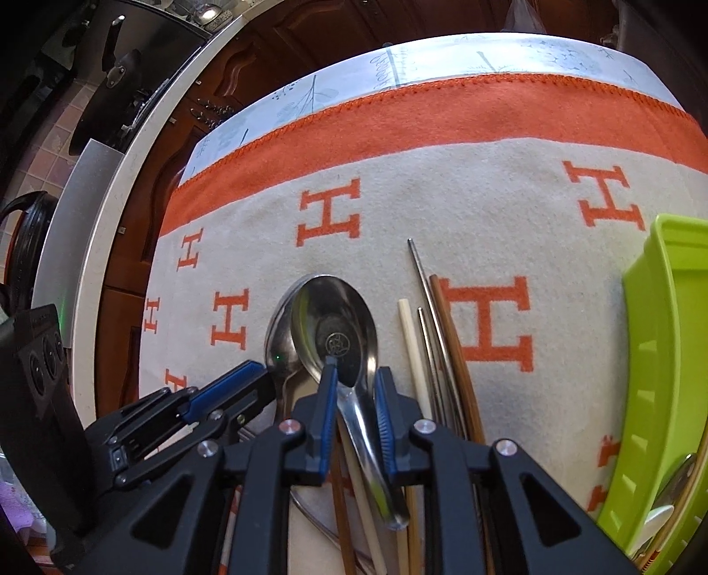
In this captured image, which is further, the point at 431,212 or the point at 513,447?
the point at 431,212

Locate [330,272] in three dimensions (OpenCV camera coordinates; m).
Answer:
(-0.015, -0.019, 0.157)

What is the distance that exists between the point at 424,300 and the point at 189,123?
0.570 m

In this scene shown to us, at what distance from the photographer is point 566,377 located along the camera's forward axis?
9.3cm

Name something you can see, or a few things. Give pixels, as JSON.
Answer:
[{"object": "lime green slotted tray", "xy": [664, 354]}]

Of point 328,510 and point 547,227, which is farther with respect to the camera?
point 328,510

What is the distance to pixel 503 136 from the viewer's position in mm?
123

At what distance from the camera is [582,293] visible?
9.5 cm

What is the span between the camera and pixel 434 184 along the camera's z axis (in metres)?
0.138

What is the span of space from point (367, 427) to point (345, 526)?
73mm

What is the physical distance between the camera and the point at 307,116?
7.85 inches

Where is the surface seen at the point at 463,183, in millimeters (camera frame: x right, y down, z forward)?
(60, -67, 131)

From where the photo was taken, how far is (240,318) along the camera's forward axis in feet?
0.608

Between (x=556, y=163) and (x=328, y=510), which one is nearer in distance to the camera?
(x=556, y=163)

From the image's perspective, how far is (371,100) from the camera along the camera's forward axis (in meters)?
0.173

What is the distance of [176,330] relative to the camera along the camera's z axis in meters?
0.229

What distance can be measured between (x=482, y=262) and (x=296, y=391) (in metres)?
0.119

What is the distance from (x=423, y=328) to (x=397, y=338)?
0.015 m
